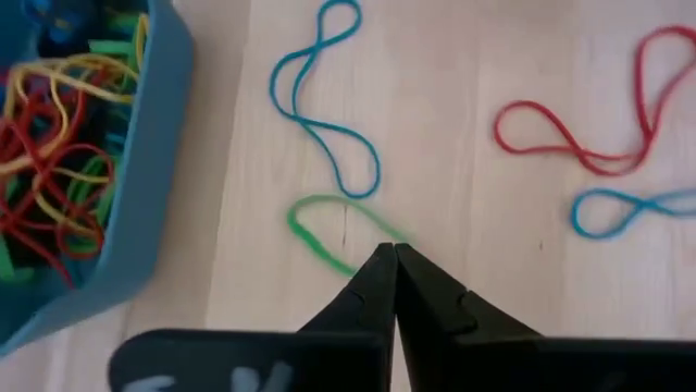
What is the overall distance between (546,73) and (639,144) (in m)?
0.059

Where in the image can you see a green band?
(332, 239)

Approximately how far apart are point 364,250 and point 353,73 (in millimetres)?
103

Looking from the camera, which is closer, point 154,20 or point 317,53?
point 154,20

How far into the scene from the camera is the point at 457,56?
199 mm

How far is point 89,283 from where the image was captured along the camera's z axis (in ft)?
0.487

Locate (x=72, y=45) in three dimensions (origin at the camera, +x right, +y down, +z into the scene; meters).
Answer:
(-0.171, -0.095, 0.214)

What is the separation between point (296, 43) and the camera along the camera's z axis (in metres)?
0.213

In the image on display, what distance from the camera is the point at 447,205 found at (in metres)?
0.188

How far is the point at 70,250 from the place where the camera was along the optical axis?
0.655ft

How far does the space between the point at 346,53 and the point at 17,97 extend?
18.8cm

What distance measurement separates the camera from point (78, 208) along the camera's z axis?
0.193 metres

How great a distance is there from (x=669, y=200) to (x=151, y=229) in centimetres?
26.7

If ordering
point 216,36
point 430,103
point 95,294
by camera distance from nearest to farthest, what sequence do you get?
1. point 95,294
2. point 430,103
3. point 216,36

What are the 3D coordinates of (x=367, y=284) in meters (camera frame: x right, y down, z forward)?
(0.003, 0.018, 0.076)

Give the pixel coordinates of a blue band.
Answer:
[301, 120]

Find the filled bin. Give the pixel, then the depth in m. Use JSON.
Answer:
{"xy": [136, 207], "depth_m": 0.171}

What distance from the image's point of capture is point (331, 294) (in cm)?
19.0

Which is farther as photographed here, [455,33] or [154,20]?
[455,33]

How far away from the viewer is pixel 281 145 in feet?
0.674
